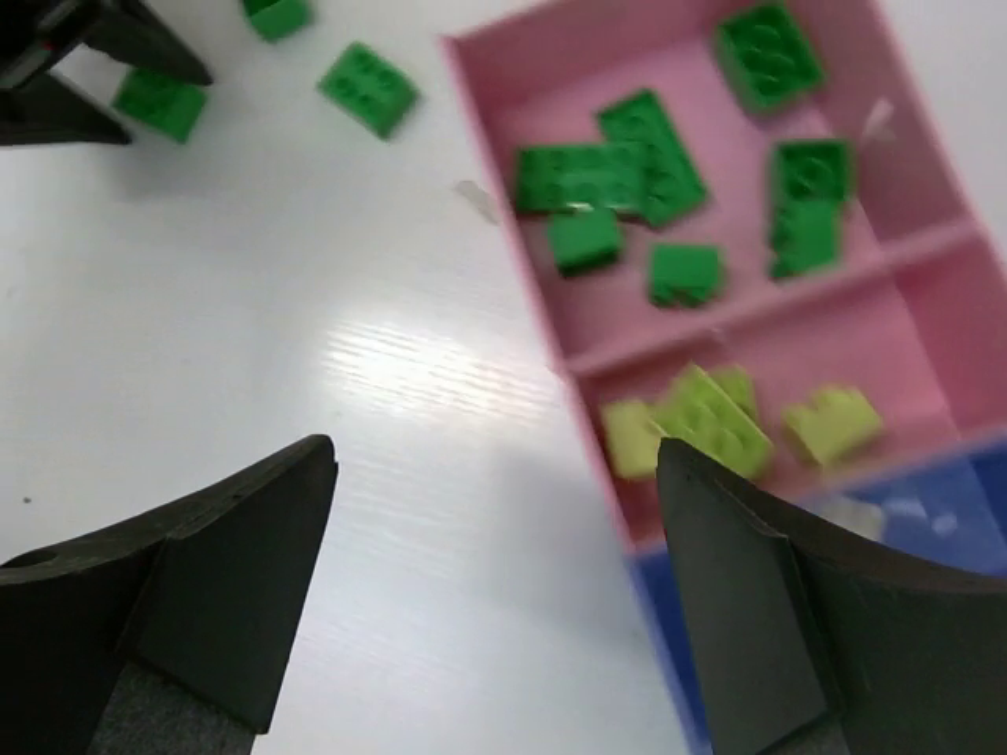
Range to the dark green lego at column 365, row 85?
About 315 mm.

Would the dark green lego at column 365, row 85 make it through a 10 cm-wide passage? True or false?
True.

